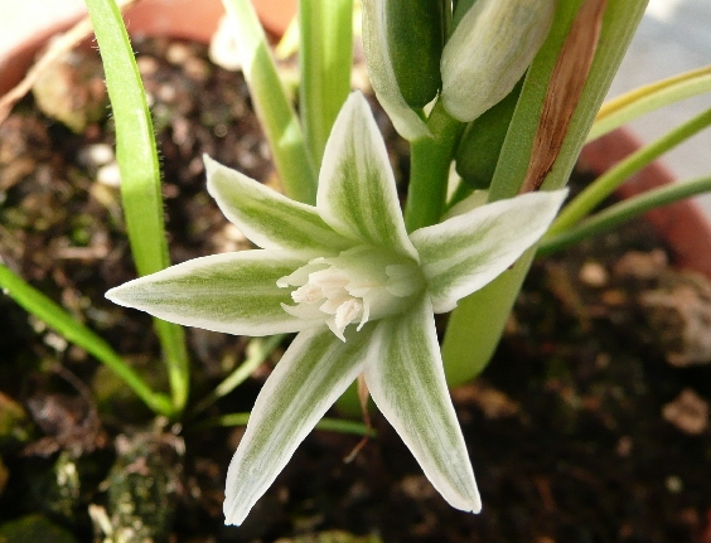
> What would you say the width of the star-shaped flower seen at (342, 301) is, in metres? No need to be exact. Number only.
0.05
> how far apart the small pebble in soil seen at (687, 412) and the flower petal seen at (421, 402)
Answer in metres. No need to be exact. Number only.
0.09
> For my depth test, please say which of the small pebble in soil seen at (687, 412) and the star-shaped flower seen at (342, 301) is the farther object.
small pebble in soil
> From the camera, how far is the flower petal seen at (421, 402), in metres? No need to be exact. Number only.
0.10
